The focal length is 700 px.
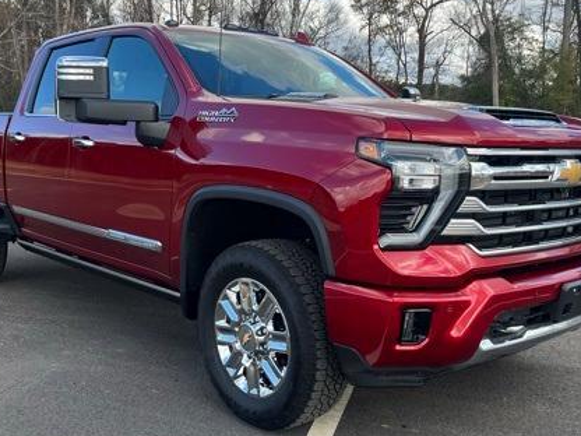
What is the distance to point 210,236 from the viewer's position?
3.63 m

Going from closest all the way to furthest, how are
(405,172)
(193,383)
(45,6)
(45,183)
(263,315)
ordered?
(405,172)
(263,315)
(193,383)
(45,183)
(45,6)

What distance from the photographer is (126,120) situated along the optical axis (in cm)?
353

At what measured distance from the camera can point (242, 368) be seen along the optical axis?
3396 mm

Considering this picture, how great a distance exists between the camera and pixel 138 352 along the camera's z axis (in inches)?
173

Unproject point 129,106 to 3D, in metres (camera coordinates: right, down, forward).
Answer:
(-0.80, -0.55, 3.48)

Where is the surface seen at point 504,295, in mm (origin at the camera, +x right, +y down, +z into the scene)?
(876, 317, 2846)

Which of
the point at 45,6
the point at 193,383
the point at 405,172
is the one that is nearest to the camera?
the point at 405,172

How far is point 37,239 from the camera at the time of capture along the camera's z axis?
516 centimetres

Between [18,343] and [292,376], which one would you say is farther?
[18,343]

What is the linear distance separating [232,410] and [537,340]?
1.47 m

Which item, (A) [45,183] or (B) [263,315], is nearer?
(B) [263,315]

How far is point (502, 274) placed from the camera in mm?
2978

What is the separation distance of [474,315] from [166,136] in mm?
1822

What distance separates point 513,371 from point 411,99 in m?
1.70

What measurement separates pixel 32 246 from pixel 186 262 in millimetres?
2160

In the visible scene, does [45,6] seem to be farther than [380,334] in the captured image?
Yes

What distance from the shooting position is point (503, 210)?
2.92 meters

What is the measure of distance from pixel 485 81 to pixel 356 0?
44.0ft

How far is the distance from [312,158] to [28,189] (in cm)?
287

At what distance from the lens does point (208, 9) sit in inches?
1902

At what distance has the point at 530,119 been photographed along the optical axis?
328cm

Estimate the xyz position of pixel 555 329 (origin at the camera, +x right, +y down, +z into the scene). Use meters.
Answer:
(1.19, 0.50, 3.13)
